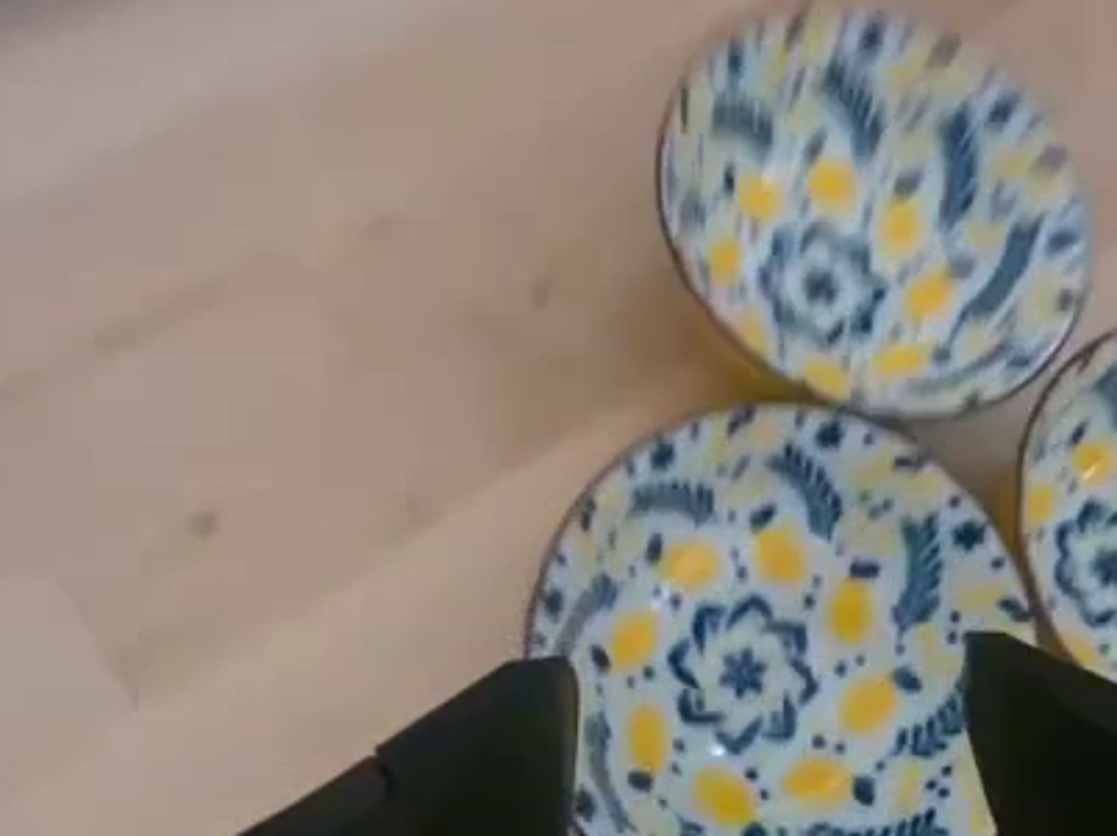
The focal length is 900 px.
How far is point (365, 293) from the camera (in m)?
0.263
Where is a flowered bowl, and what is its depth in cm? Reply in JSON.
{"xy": [873, 206], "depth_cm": 28.0}
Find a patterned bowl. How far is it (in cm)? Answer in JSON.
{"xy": [779, 567], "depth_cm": 24.9}
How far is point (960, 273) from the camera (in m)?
0.273
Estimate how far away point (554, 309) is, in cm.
27.3
